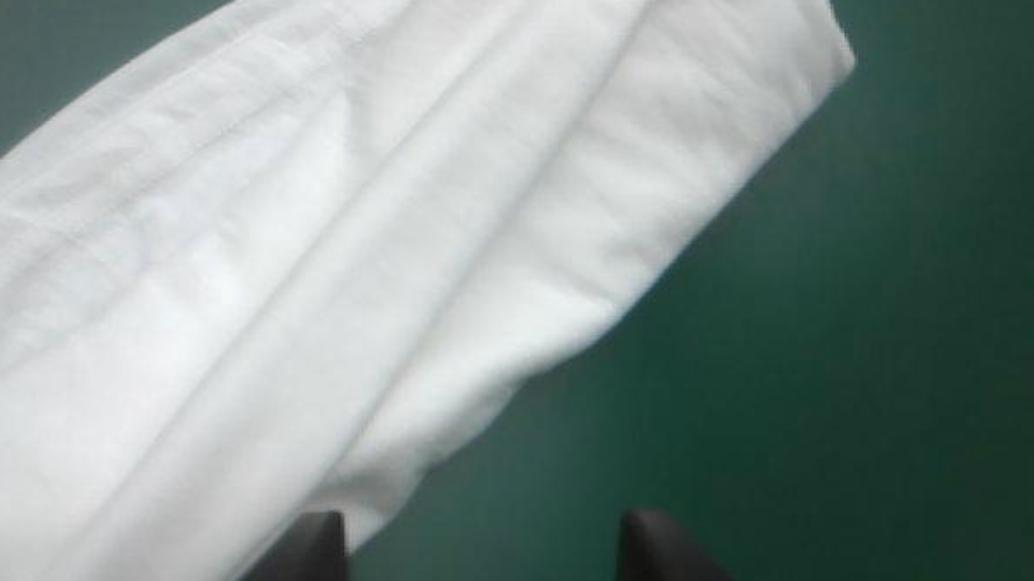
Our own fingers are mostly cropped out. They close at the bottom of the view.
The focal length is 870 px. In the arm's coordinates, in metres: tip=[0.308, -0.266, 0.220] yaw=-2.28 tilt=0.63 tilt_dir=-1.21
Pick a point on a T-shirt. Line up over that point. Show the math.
T-shirt: pixel (280, 250)
Where the gripper would land: (329, 542)
Gap right in the image: about -0.016 m
Gap up in the image: about 0.083 m
Image right, in the arm's axes = (cos(yaw), sin(yaw)) = (cos(-2.28), sin(-2.28)) = (-0.651, -0.759)
Image up, in the arm's axes = (-sin(yaw), cos(yaw)) = (0.759, -0.651)
Move = gap right * image right + gap up * image up = -0.016 * (-0.651, -0.759) + 0.083 * (0.759, -0.651) = (0.073, -0.042) m
Target = tip + move = (0.308, -0.266) + (0.073, -0.042) = (0.381, -0.308) m
Length of the move = sqrt(0.073^2 + (-0.042)^2) = 0.084 m
Lined up before the move (within 0.02 m)? 0.084 >= 0.02, so no
